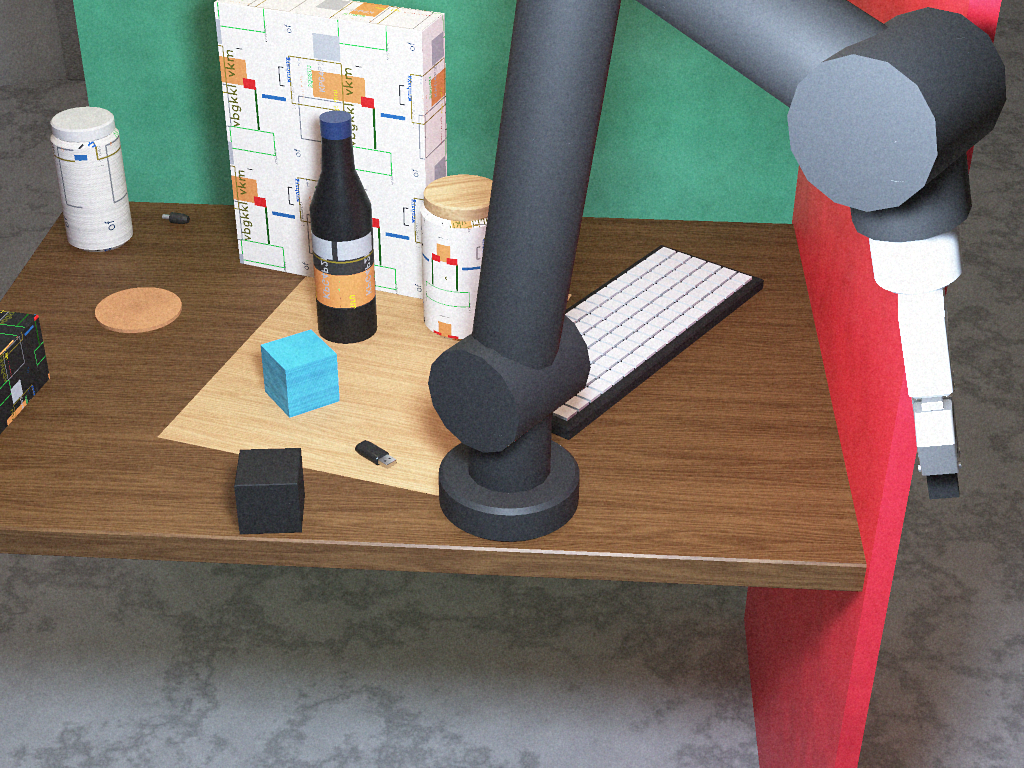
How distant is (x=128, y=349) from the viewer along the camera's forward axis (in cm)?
150.6

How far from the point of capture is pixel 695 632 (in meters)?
2.070

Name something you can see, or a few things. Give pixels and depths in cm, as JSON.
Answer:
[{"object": "cube", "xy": [270, 491], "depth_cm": 123.7}, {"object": "bottle", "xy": [342, 239], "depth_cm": 145.4}]

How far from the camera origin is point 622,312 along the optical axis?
154.1 centimetres

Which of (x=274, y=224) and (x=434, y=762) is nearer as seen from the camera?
(x=274, y=224)

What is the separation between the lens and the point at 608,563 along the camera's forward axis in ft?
4.095

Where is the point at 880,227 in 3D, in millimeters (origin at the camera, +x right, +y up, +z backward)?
(218, 92, -892)

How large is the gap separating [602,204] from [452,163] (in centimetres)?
19.6

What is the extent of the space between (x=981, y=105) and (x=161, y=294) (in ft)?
3.183

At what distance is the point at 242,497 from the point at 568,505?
0.269 metres

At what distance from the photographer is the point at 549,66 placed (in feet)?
3.369

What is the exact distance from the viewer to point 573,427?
4.510 feet

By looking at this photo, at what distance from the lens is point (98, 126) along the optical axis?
160.6 cm

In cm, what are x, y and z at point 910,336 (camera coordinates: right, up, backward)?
(24.0, 2.9, -90.9)

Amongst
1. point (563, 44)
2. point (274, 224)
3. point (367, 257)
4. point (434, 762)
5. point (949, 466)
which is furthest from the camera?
point (434, 762)

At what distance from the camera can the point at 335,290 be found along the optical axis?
1485mm

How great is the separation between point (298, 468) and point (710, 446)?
37.7 centimetres

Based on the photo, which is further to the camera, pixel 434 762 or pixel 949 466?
pixel 434 762
